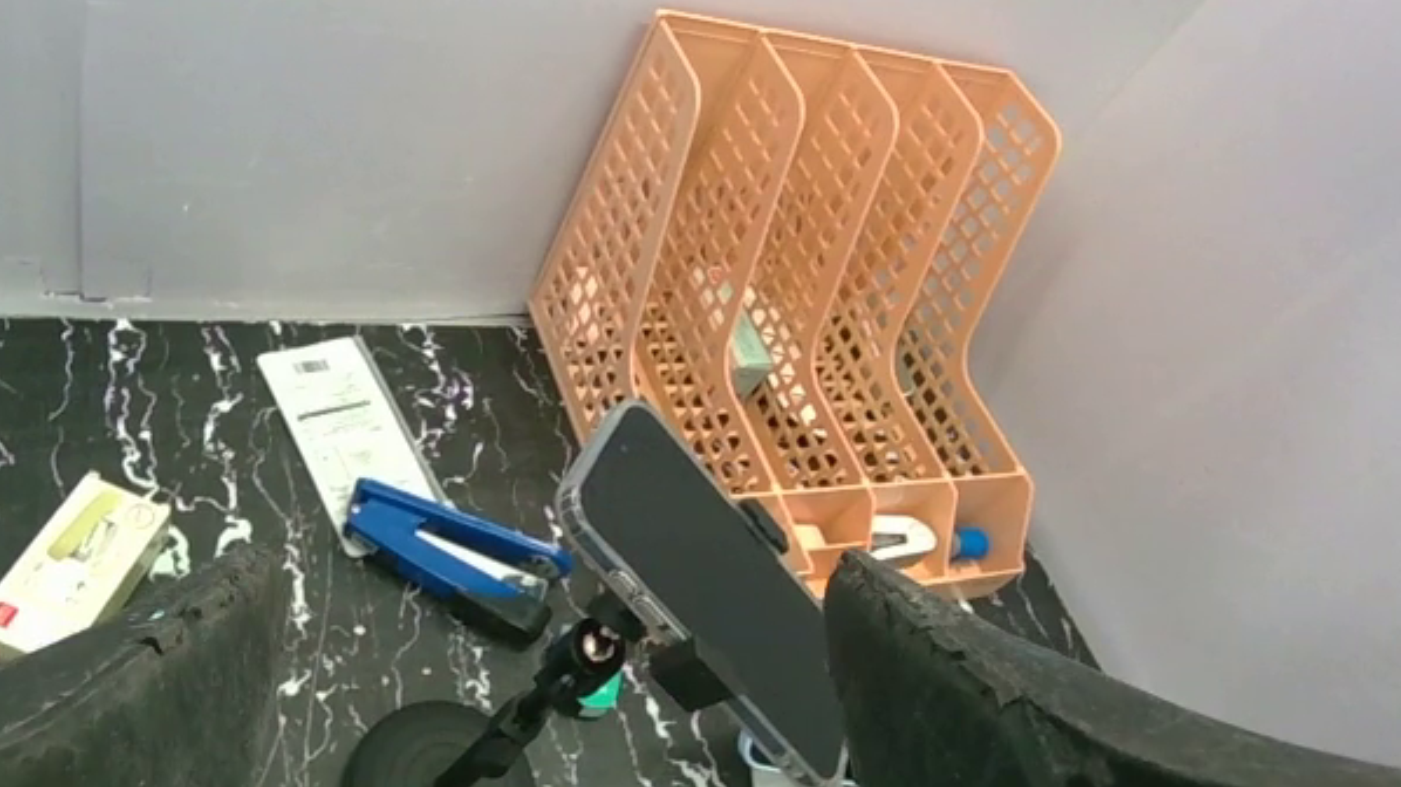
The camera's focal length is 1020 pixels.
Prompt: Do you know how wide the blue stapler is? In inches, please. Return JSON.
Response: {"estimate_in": 2.2}

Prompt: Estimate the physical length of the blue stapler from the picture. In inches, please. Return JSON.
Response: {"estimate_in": 5.4}

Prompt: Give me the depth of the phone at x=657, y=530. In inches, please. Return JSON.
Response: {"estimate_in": 13.9}

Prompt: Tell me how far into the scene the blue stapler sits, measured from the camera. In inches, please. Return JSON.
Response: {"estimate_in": 25.7}

